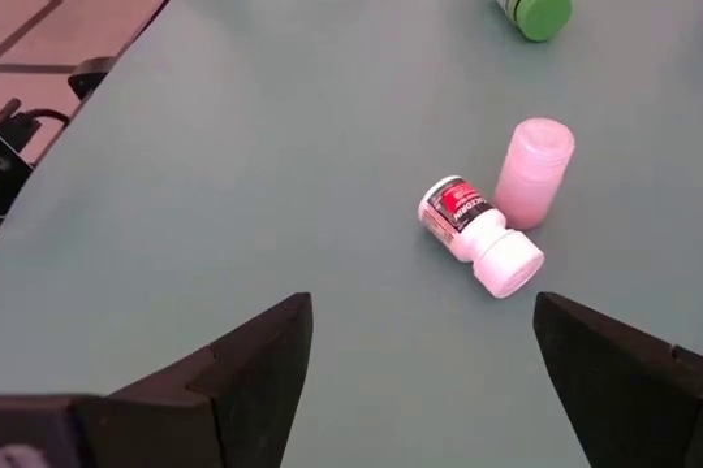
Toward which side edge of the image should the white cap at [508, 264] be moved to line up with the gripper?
left

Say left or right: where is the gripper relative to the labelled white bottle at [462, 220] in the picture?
left

